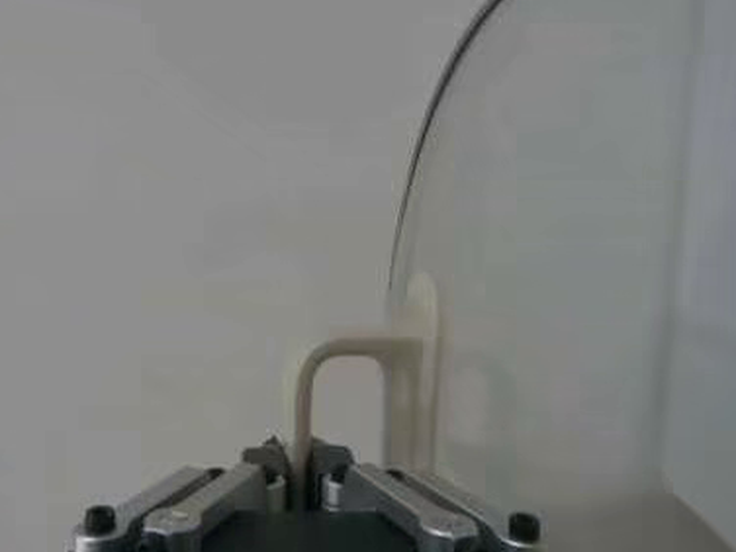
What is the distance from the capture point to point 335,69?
1.784 ft

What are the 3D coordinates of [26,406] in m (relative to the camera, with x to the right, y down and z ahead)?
(-0.330, 0.126, 0.578)

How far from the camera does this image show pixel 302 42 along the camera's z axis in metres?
0.539

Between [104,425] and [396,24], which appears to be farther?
[104,425]

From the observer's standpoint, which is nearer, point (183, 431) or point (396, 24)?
point (396, 24)

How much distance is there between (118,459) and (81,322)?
0.139 metres

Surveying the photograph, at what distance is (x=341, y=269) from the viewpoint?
57.0 cm

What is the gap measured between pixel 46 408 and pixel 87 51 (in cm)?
33.3

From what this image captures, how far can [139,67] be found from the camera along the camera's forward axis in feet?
1.758

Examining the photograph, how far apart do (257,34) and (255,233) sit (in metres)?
0.168

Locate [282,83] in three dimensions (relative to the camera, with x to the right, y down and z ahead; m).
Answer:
(-0.073, -0.163, 0.543)

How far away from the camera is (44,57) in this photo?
0.532 meters

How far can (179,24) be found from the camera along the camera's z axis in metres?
0.532

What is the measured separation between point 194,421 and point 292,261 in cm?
17.9

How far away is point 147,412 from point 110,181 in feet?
0.714

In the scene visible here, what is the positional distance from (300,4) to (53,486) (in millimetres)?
504

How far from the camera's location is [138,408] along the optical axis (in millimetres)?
583

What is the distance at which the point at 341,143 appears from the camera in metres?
0.554

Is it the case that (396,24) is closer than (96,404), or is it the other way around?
(396,24)

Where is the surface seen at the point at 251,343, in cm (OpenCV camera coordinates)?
(-10.7, 6.1, 57.7)

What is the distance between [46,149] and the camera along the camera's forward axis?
0.544 metres
